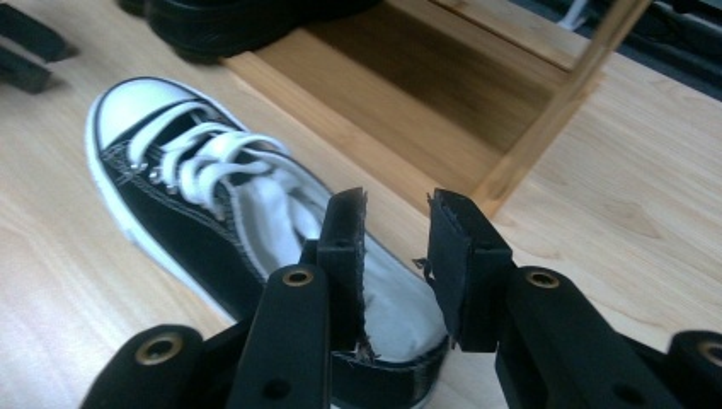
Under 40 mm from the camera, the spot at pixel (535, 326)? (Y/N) N.
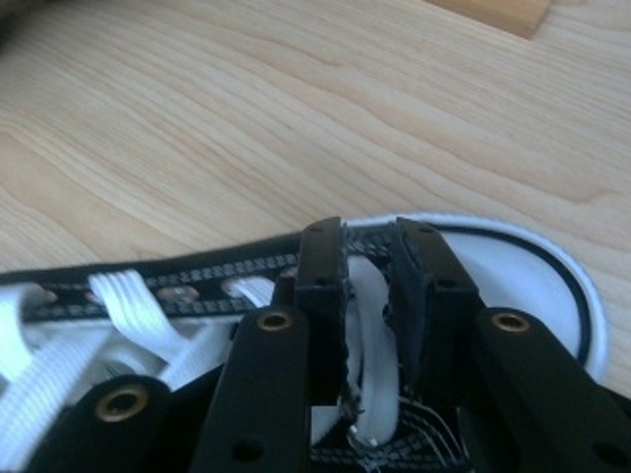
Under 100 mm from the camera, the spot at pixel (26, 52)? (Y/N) N.
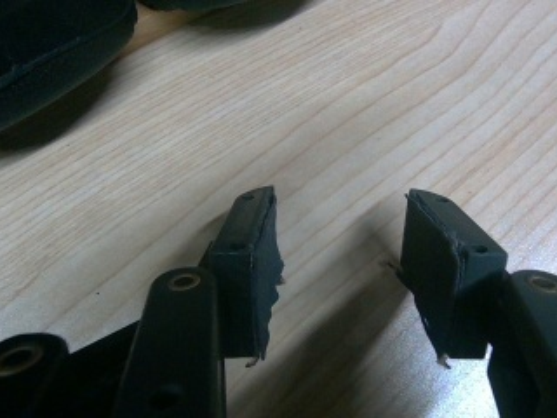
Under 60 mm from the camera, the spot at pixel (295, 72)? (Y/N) N.
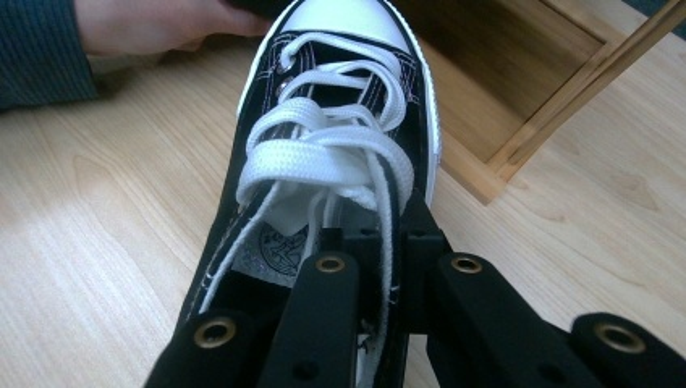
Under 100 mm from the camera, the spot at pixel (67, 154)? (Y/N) N.
